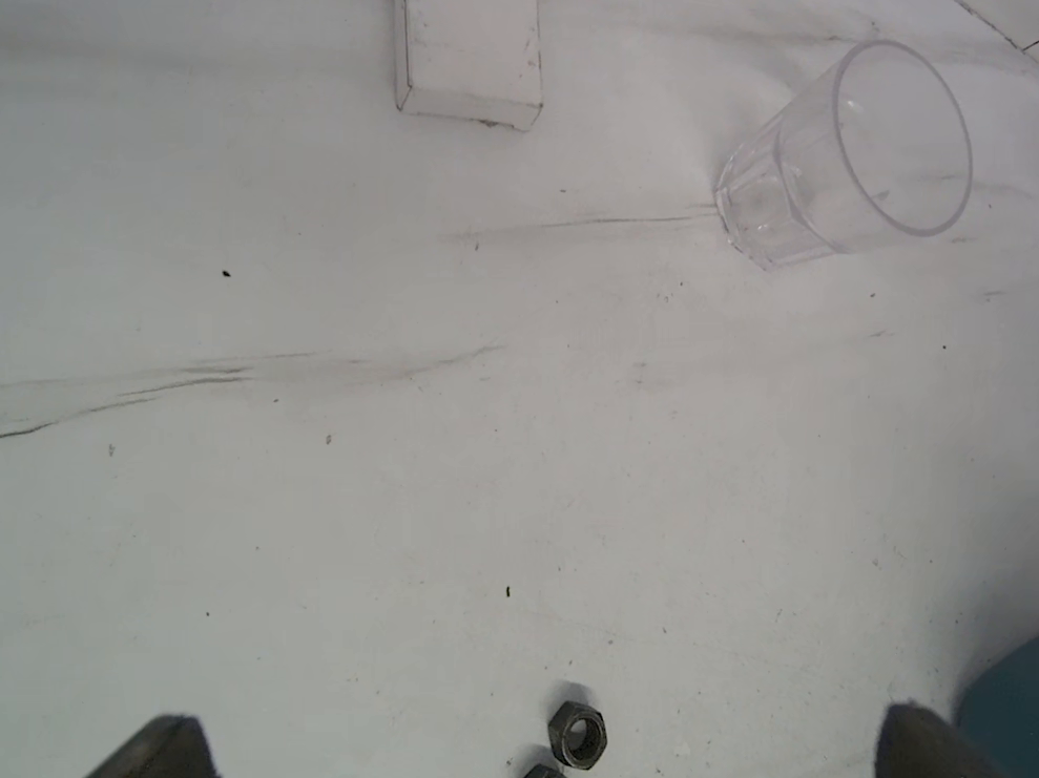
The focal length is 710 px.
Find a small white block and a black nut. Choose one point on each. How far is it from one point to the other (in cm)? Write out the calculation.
Small white block: pixel (470, 54), depth ≈ 30.3 cm
Black nut: pixel (575, 727), depth ≈ 29.5 cm
Gap in the image plane ≈ 26.9 cm
Depth gap = 30.3 − 29.5 = 0.8 cm
Straight-line distance = √(gap in the image plane² + depth gap²) = √(26.9² + 0.8²) = 26.9 cm
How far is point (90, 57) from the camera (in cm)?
26.0
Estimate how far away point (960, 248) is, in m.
0.445
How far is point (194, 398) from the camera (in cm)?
25.6
